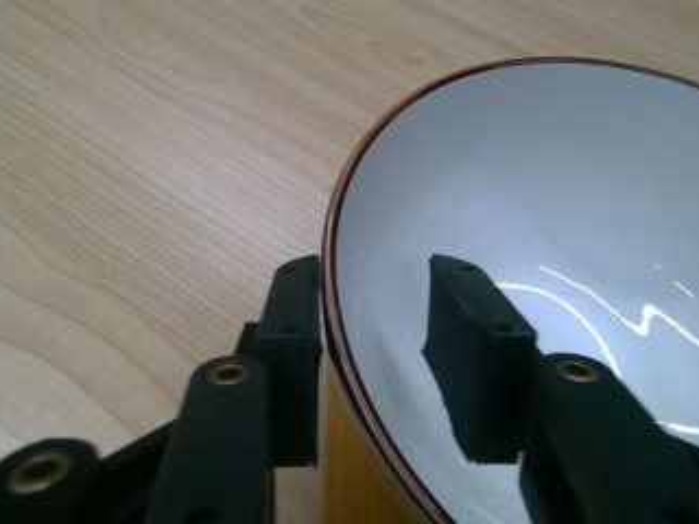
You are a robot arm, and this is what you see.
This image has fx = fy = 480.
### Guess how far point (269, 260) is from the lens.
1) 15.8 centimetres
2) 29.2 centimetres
1)

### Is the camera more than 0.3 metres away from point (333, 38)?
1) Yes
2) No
2)

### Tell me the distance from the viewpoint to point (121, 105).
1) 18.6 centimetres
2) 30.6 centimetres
1)

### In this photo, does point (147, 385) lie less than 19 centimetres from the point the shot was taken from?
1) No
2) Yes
2)

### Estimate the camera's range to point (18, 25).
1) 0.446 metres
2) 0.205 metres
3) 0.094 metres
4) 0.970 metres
2)

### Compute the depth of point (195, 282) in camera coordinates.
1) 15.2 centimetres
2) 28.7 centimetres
1)

